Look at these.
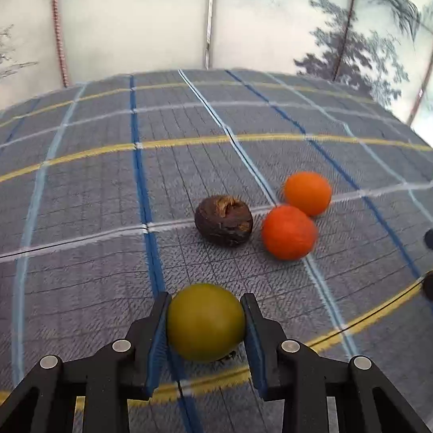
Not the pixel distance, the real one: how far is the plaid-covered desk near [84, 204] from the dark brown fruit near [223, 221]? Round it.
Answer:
Approx. 0.12 m
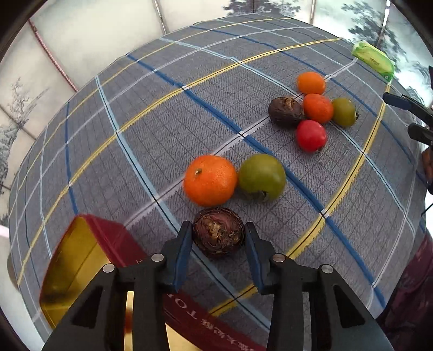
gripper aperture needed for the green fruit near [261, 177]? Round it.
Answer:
Approx. 0.04 m
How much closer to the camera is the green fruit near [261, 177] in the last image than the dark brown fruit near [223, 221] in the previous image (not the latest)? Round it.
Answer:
0.04 m
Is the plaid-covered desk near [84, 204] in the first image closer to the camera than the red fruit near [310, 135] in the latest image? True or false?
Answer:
False
